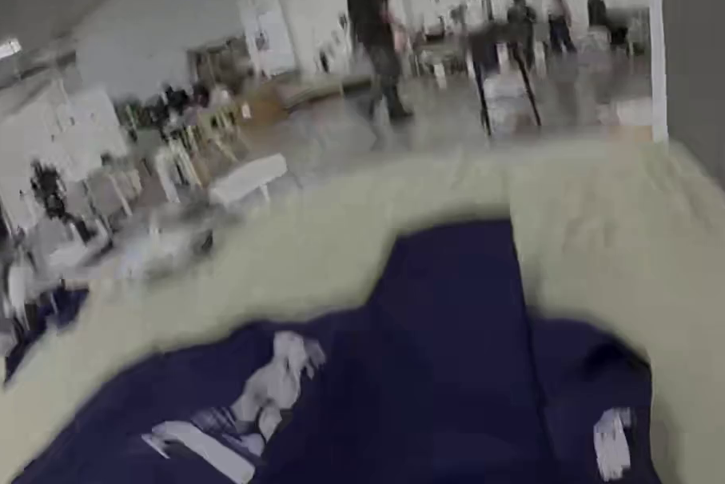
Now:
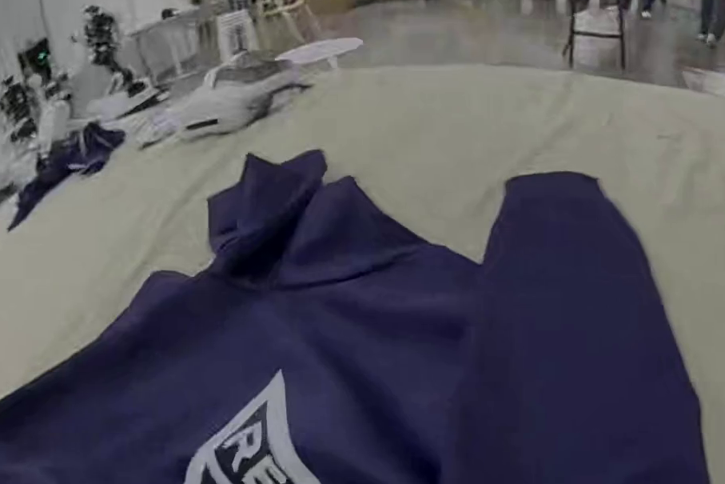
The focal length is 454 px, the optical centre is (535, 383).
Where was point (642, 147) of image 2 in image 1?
[532, 205]
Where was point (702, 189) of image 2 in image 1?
[586, 228]
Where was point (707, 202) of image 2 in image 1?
[591, 239]
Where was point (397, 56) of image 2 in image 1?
[330, 161]
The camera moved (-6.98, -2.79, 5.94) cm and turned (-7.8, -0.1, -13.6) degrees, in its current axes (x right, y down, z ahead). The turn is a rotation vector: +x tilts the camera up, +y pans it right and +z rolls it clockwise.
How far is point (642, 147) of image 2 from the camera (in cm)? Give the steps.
In image 1: (532, 205)
Lens distortion: too large to triangulate
Estimated depth ~ 52.2 cm
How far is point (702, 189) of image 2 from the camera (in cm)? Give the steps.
In image 1: (586, 228)
Lens distortion: too large to triangulate
Estimated depth ~ 46.4 cm
